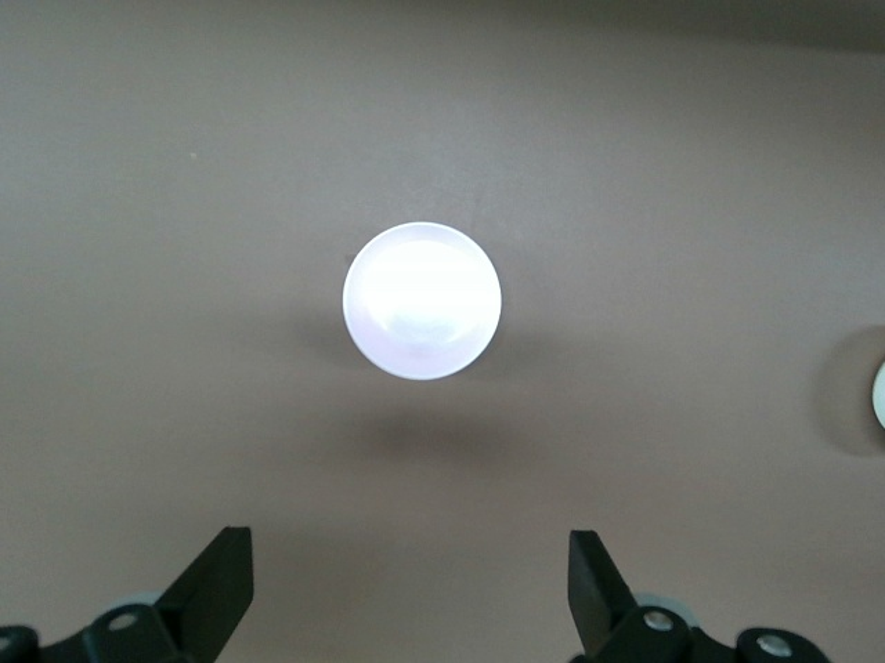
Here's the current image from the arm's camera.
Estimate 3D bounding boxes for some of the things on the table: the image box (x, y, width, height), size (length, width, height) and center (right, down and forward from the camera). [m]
- white round plate: [343, 222, 159, 158]; [0.120, 0.120, 0.032]; [-0.015, -0.025, 0.434] m

